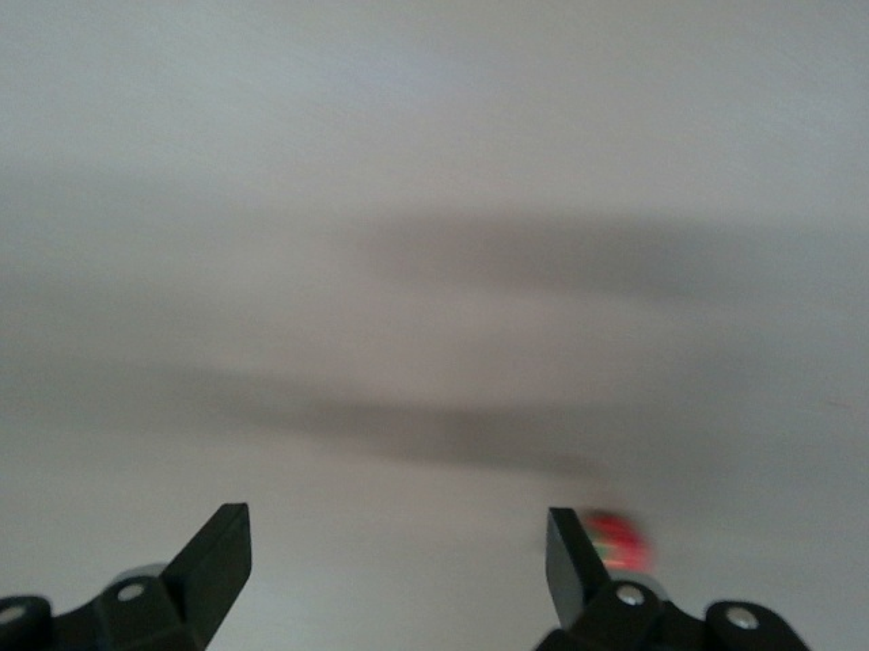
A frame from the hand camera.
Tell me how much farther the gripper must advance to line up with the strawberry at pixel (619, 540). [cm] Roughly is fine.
9 centimetres more.
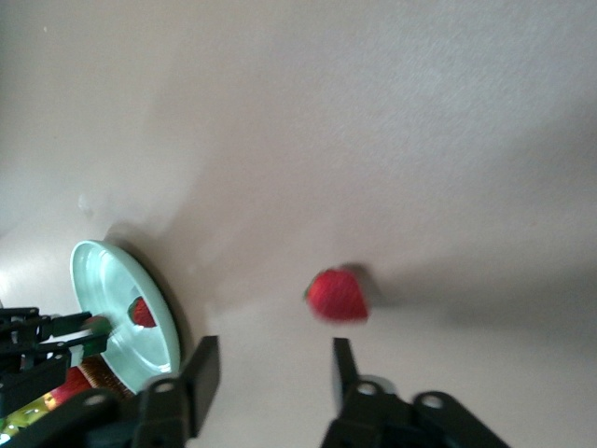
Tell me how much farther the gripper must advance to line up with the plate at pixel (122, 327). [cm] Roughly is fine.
30 centimetres more.
